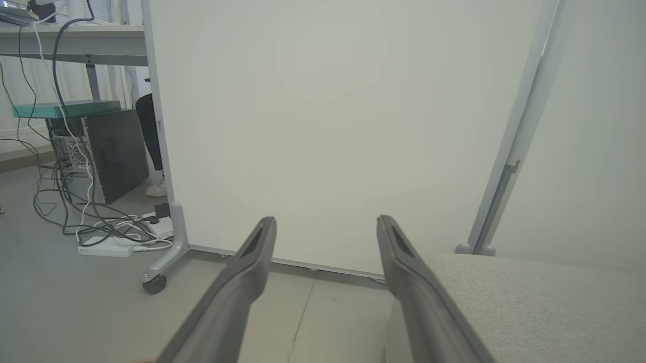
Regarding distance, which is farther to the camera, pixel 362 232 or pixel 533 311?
pixel 362 232

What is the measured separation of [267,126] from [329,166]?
0.208 meters

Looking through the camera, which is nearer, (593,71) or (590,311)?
(590,311)

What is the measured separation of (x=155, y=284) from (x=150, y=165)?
1458 mm

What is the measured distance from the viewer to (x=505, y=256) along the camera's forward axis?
732 mm

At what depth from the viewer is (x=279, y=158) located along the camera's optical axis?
2.380ft

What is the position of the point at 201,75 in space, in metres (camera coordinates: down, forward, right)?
(-0.290, 0.672, -0.326)

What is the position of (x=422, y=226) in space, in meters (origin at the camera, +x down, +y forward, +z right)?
(0.133, 0.741, 0.301)

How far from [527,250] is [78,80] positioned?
283.2cm

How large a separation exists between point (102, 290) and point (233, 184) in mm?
516

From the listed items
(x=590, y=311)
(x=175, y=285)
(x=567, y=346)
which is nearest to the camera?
(x=567, y=346)

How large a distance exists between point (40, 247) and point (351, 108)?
1.249 m

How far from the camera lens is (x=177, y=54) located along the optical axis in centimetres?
66.1

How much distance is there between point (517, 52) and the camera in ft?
1.866

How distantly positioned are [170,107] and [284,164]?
1.207 ft

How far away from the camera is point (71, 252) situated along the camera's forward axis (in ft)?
2.915

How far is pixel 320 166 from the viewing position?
0.719 metres

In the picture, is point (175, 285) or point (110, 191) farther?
point (110, 191)

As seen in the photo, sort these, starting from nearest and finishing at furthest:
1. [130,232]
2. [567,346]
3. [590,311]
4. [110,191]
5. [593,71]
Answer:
[567,346] < [590,311] < [593,71] < [130,232] < [110,191]

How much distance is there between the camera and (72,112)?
3.445 feet

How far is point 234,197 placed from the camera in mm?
789

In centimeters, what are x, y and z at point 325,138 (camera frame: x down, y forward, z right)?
(-12.0, 69.0, 1.2)

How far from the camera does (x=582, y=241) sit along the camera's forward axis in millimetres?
686
